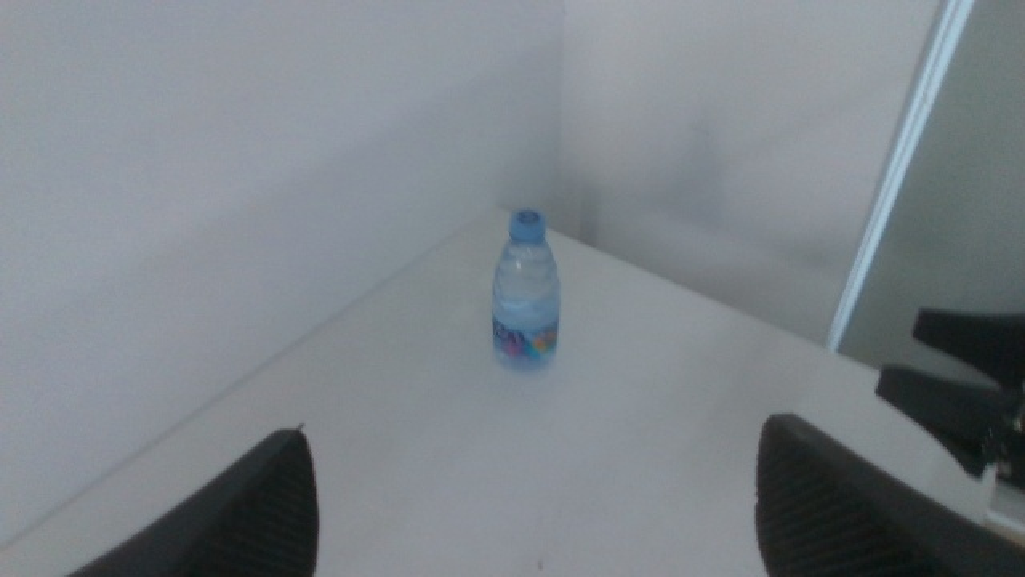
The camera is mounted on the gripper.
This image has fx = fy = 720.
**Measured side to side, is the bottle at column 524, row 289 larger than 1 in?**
Yes.

